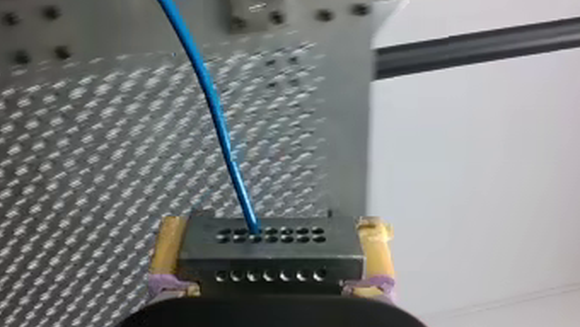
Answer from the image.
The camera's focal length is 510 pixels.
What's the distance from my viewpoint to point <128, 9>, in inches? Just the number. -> 15.5
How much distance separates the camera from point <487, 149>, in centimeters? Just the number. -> 133.3
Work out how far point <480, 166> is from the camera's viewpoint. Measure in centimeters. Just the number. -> 135.7
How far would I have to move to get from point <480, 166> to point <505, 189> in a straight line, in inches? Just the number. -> 5.0
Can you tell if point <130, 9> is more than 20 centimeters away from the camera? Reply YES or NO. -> YES
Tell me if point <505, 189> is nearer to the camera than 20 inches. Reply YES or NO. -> NO
